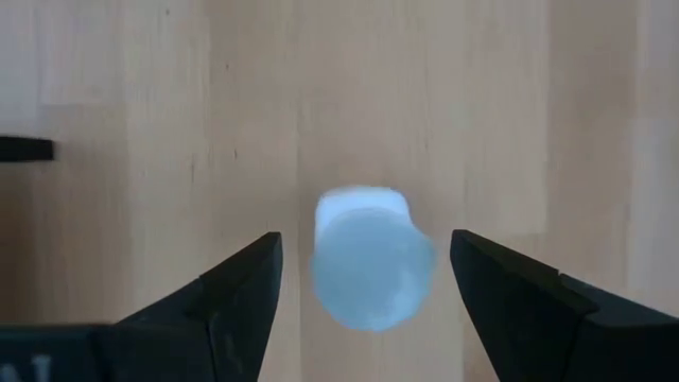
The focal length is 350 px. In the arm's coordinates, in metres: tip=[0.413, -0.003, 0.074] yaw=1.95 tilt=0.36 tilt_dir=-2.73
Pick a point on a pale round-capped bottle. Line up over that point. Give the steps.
Pale round-capped bottle: pixel (371, 260)
Spot straight below the gripper: (373, 248)
Gap right in the image ≈ 0.000 m
Gap up in the image ≈ -0.003 m
Image right, in the arm's axes = (cos(yaw), sin(yaw)) = (cos(1.95), sin(1.95)) = (-0.370, 0.929)
Image up, in the arm's axes = (-sin(yaw), cos(yaw)) = (-0.929, -0.370)
Move = gap right * image right + gap up * image up = 0.000 * (-0.370, 0.929) + (-0.003) * (-0.929, -0.370) = (0.003, 0.001) m
New position = tip + move = (0.413, -0.003) + (0.003, 0.001) = (0.416, -0.002) m
Length of the move = sqrt(0.003^2 + 0.001^2) = 0.003 m
Lined up before moving (within 0.02 m)? 0.003 < 0.02, so yes
